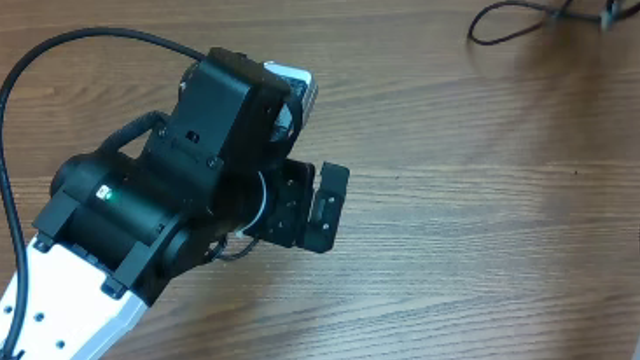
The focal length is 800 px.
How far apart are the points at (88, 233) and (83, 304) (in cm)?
3.8
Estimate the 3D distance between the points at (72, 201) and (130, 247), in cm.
4.1
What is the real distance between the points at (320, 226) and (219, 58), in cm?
18.0
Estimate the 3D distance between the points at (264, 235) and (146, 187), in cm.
17.5
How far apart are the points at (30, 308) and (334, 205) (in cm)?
25.2
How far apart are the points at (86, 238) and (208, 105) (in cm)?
10.6
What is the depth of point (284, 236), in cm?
58.8
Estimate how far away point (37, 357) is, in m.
0.404
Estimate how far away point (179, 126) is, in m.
0.473
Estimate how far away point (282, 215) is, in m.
0.587
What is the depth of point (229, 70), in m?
0.461
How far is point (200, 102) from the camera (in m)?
0.467
